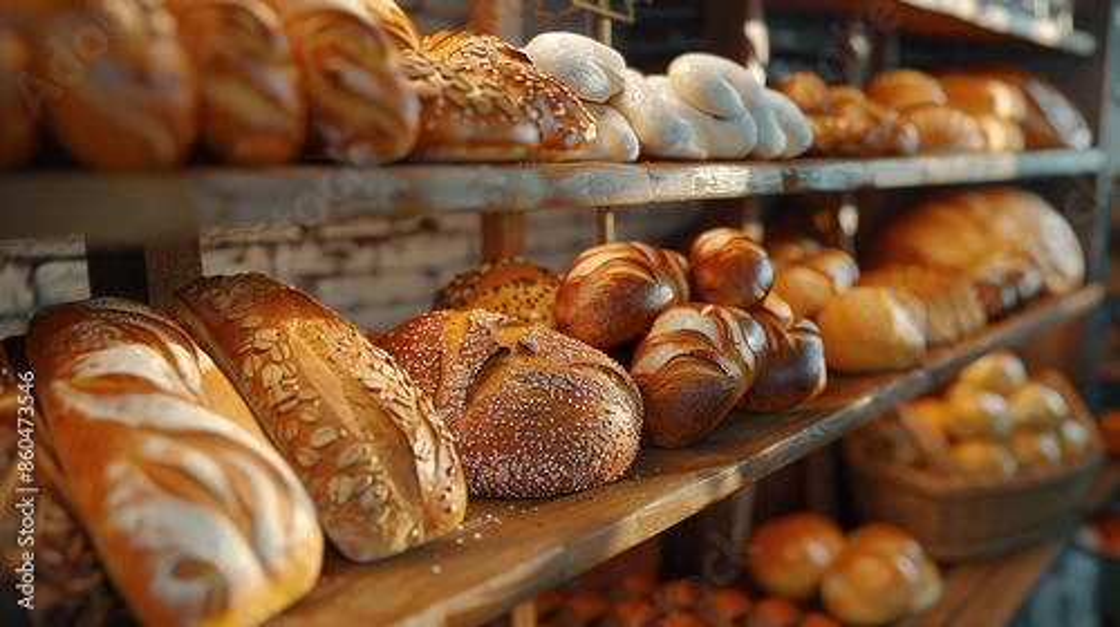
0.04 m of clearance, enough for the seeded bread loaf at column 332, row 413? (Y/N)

N.

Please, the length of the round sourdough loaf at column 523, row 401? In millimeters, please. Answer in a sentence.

Measured end to end, the round sourdough loaf at column 523, row 401 is approximately 212 mm.

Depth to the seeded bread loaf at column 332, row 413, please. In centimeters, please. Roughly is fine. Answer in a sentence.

The seeded bread loaf at column 332, row 413 sits 95 cm from the camera.

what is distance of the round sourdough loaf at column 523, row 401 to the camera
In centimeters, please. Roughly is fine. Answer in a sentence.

The range from the camera to the round sourdough loaf at column 523, row 401 is 105 cm.

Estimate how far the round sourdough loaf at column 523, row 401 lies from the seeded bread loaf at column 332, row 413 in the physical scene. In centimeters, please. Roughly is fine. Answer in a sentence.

distance from the seeded bread loaf at column 332, row 413 to the round sourdough loaf at column 523, row 401 is roughly 16 cm

